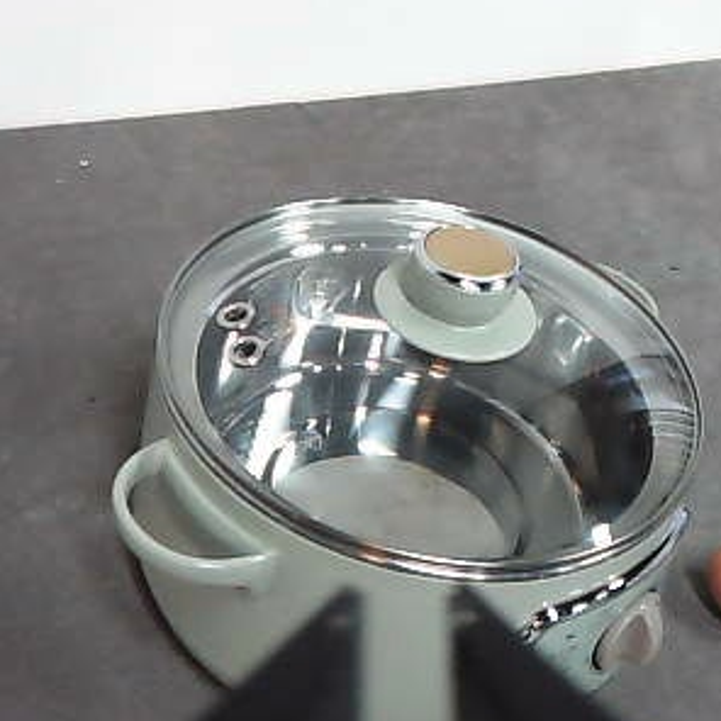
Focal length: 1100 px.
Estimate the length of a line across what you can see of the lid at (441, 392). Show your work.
Real span ≈ 23.1 cm
Endpoints: (165, 301), (688, 475)
Span in pixels = √((688 - 165)² + (475 - 301)²) = 551 px
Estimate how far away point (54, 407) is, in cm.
59.7
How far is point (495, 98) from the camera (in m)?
0.974
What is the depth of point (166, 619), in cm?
51.4
